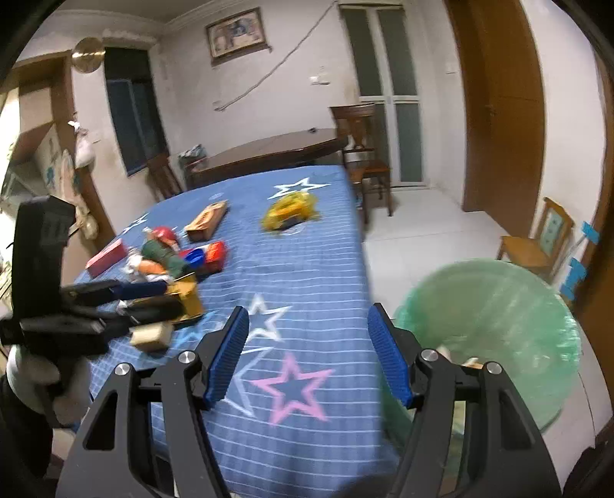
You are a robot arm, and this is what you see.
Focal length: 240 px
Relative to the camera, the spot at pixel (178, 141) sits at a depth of 2.07 m.
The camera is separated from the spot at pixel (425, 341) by 0.29 m.
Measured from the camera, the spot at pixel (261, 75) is 1.74 m away.
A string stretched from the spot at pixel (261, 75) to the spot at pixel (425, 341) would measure 2.41 m.
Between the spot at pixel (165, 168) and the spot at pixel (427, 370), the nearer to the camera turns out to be the spot at pixel (427, 370).
